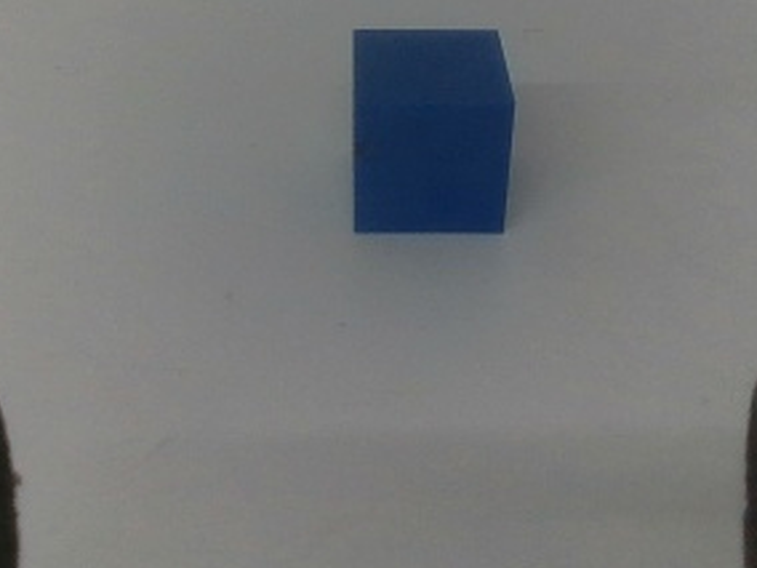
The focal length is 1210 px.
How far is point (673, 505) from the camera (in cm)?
30.3
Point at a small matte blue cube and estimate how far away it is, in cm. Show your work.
Position in the image: (433, 81)
Edges: (434, 30), (434, 230)
Span in the image = 230 - 30 = 200 px
True span ≈ 6.6 cm
Distance from the camera = focal length · true span / span in the image = 1210 · 6.6 / 200 = 39.9 cm
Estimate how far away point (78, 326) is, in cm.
36.0
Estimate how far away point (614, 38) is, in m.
0.523
